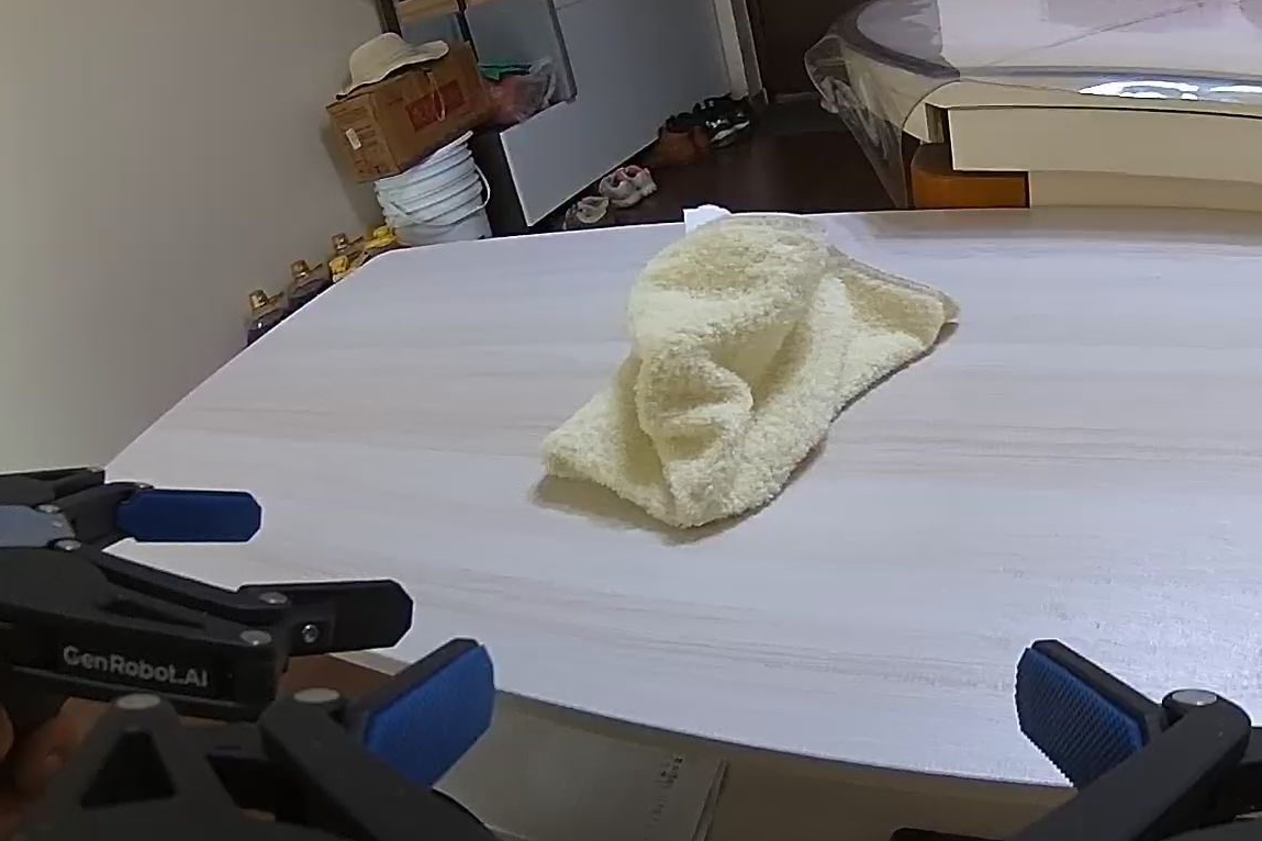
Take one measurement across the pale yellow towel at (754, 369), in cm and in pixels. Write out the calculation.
Physical size ≈ 12.2 cm
Edge pixels: (667, 524), (826, 243)
Size in the image = √((826 − 667)² + (524 − 243)²) = 323 px
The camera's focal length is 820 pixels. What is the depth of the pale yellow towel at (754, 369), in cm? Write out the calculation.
Depth = focal length × physical size ÷ size in the image = 820 × 12.2 ÷ 323 = 31.0 cm
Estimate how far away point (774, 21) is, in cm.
321.1
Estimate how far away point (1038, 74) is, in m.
0.405
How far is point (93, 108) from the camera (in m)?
1.254
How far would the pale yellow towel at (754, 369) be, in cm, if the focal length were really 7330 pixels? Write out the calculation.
Depth = focal length × physical size ÷ size in the image = 7330 × 12.2 ÷ 323 = 276.9 cm
